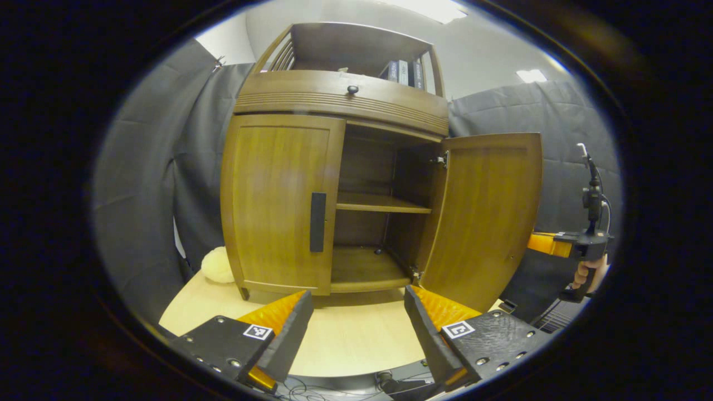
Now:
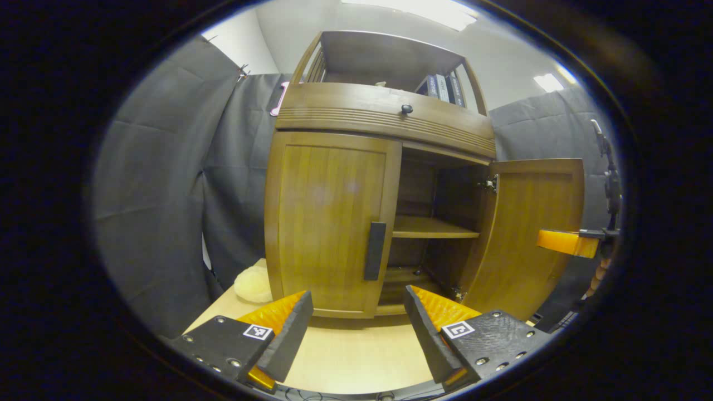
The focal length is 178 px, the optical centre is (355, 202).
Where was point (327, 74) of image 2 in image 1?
[295, 62]
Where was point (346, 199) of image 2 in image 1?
[290, 173]
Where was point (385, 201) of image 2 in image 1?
[327, 175]
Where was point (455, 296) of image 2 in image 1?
[414, 276]
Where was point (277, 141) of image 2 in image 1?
[233, 124]
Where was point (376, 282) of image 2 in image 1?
[323, 254]
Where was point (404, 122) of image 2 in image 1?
[350, 102]
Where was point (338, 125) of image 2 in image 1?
[287, 106]
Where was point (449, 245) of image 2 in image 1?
[405, 223]
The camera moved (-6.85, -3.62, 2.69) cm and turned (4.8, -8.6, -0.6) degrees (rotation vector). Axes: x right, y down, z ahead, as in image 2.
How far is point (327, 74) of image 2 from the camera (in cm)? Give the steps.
In image 1: (295, 62)
Lens distortion: too large to triangulate
Estimated depth ≈ 74.3 cm
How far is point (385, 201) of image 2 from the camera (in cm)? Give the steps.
In image 1: (327, 175)
Lens distortion: small
Corrected for the turn = (327, 175) rotated by (-4.8, 8.6, 0.6) degrees = (354, 190)
Parallax in x = 354 - 385 = -31 px
Pixels from centre = 354 - 355 = -1 px
Depth = (focal length × move right - pixels from centre × move ahead) / parallax = (178 × (-6.85) - (-1) × 2.69) / (-31) = (-1219.3 - (-2.69)) / (-31) = -1216.61 / (-31) = 39.2 cm
